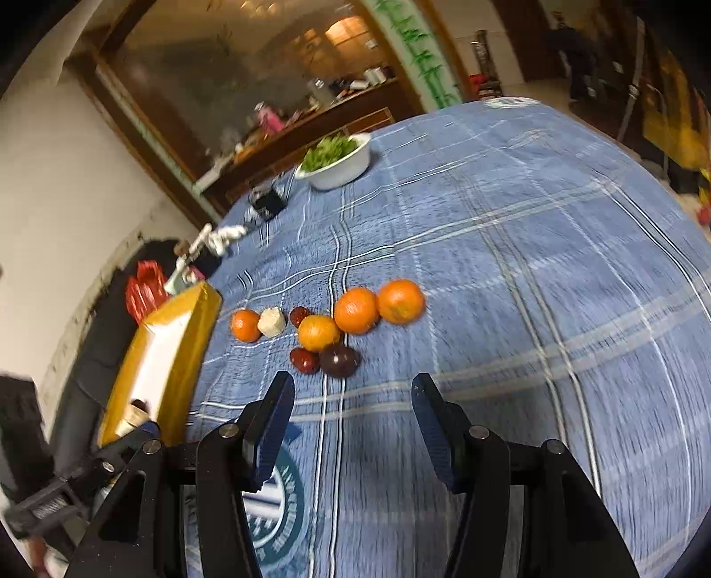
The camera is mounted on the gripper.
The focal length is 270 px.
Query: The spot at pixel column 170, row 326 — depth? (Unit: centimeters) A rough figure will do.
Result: It's roughly 44 cm from the lens.
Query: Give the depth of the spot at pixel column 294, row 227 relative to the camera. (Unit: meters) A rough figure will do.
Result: Maybe 0.41 m.
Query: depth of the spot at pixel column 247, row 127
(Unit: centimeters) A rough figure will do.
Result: It's 118 cm away.
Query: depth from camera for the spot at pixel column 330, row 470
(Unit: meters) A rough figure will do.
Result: 0.16 m from the camera.
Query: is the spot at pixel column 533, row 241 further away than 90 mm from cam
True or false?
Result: True
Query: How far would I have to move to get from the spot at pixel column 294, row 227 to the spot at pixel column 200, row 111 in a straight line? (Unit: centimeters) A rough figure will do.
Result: Roughly 142 cm in a straight line.
